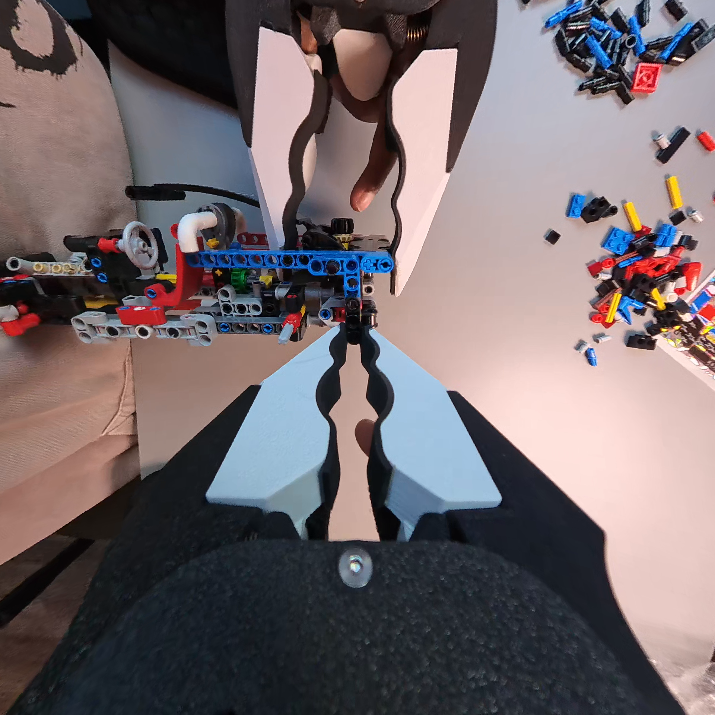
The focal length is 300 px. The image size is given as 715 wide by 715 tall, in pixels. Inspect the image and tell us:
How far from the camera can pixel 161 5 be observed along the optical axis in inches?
8.01

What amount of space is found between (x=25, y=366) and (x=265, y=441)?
0.207 metres

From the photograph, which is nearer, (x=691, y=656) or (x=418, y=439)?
(x=418, y=439)

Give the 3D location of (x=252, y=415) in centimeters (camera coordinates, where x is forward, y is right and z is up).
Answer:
(8.4, -3.0, -1.6)

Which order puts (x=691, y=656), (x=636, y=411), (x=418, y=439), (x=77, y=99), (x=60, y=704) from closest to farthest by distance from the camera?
1. (x=60, y=704)
2. (x=418, y=439)
3. (x=77, y=99)
4. (x=636, y=411)
5. (x=691, y=656)

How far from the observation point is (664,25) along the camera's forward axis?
0.213 metres

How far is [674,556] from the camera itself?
28.5cm

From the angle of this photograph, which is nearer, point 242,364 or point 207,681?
point 207,681

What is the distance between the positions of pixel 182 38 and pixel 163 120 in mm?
54

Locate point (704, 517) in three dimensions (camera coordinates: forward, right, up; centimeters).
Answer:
(27.8, 32.1, -14.8)

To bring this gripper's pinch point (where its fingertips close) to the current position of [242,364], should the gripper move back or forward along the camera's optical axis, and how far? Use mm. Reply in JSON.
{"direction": "forward", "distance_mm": 115}

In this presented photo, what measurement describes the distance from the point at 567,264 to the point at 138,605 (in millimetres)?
306

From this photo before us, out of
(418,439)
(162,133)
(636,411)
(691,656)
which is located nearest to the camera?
(418,439)

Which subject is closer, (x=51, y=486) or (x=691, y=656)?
(x=51, y=486)

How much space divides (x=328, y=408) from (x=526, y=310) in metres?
0.218

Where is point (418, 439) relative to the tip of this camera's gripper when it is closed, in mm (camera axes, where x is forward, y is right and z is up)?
(-75, 16, -36)

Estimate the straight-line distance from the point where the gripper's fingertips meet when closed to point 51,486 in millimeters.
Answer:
286

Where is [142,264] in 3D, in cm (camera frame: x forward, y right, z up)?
(15.4, -11.1, 4.8)

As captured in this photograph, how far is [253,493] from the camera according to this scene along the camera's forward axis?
0.065m

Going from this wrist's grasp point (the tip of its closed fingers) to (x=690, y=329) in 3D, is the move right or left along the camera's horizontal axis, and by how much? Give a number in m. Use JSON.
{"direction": "right", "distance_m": 0.275}

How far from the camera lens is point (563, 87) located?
0.222m

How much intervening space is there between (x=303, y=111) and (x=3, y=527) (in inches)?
13.20

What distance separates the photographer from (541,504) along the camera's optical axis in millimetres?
63

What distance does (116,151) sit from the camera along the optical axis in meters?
0.221

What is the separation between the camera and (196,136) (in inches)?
9.30

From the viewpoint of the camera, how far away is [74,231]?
0.660 ft

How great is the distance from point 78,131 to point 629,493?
0.520 metres
